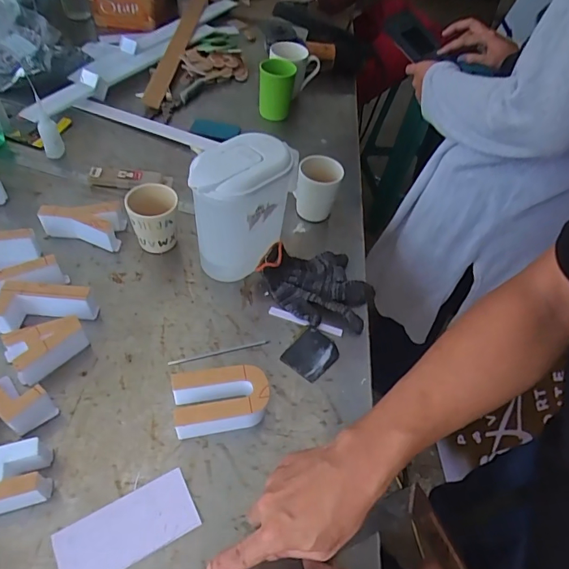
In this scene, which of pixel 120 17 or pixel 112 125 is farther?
pixel 120 17

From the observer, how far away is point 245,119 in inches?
41.44

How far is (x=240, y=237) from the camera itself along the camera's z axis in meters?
0.609

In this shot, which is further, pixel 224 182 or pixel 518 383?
pixel 224 182

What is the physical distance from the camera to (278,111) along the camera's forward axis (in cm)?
95.5

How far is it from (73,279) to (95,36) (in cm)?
101.5

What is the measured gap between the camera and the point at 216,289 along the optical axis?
2.200ft

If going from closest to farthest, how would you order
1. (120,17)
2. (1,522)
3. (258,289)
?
(1,522)
(258,289)
(120,17)

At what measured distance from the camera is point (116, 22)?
4.278ft

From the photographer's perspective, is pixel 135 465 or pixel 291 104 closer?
pixel 135 465

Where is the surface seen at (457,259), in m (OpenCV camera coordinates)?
(0.299, -0.042, 0.762)

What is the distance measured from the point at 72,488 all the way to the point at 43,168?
1.977 feet

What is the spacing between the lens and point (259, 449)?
0.521 metres

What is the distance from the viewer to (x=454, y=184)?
0.693m

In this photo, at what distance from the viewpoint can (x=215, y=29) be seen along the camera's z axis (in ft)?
4.118

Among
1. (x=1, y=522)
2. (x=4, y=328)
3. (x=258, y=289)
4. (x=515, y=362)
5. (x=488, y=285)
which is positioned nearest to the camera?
(x=515, y=362)

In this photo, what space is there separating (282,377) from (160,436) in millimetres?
166

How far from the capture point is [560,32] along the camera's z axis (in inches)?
17.65

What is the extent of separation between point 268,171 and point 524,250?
1.435 ft

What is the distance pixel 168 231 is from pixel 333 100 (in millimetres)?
702

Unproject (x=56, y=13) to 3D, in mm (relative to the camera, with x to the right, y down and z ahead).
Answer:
(-664, -791, 1286)

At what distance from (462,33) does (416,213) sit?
0.322 m

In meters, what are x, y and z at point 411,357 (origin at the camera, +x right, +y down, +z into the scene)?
(0.261, 0.150, 0.906)
